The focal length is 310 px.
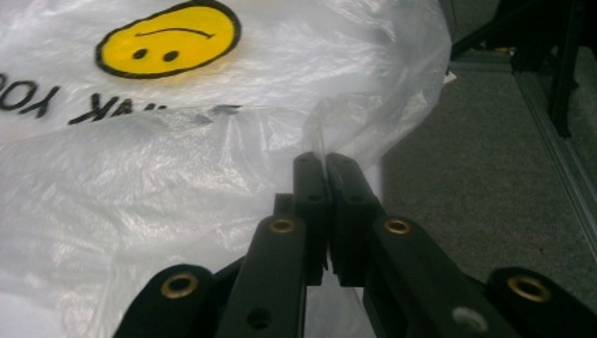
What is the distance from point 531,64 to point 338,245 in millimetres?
1430

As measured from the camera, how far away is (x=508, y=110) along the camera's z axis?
1063 millimetres

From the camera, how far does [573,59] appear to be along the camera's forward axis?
0.957 m

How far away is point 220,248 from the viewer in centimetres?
11.9

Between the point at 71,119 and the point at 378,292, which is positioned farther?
the point at 71,119

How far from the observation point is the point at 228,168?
148 mm

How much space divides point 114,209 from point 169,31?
0.506 ft

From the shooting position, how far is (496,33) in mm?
1109

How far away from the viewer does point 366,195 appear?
0.267 ft

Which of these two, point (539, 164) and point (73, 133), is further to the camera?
point (539, 164)

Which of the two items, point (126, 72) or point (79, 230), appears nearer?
point (79, 230)

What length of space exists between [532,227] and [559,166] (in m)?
0.251

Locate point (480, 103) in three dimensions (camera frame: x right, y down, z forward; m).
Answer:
(0.657, -0.235, 1.093)

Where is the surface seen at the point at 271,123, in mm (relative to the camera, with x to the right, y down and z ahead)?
(-14, -24, 163)

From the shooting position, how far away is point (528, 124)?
40.22 inches

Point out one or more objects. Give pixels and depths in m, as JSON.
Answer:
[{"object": "grey floor", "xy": [493, 175], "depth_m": 0.919}]

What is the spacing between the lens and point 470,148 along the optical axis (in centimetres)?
98.2

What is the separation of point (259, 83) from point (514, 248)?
0.875 m
